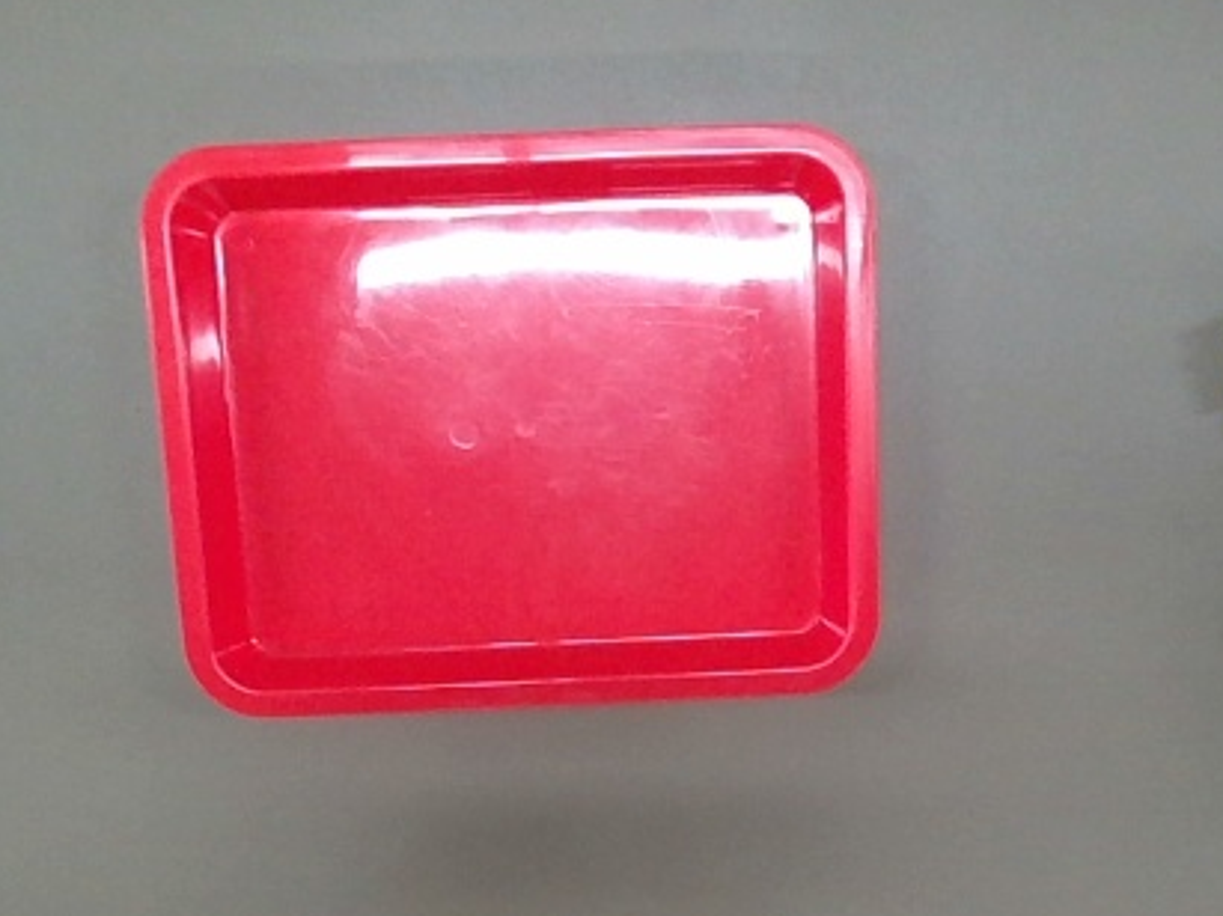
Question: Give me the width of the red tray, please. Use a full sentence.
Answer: Width-wise, the red tray comes in at 0.327 meters.

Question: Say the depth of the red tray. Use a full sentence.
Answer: The red tray is at a depth of 0.557 meters.

